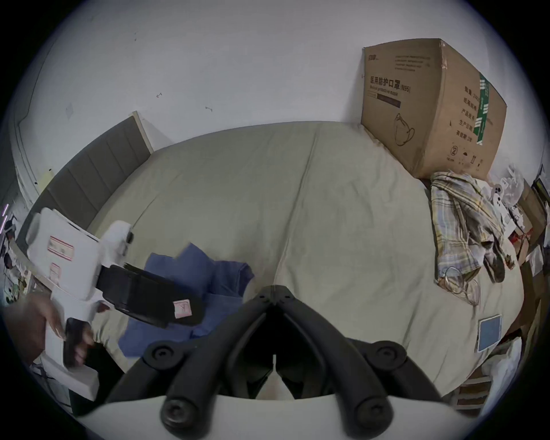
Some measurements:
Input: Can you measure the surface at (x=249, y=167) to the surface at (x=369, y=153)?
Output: 44.8 cm
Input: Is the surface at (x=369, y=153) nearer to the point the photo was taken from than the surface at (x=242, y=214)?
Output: no
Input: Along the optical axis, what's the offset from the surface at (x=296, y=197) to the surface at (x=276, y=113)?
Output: 45.1 cm
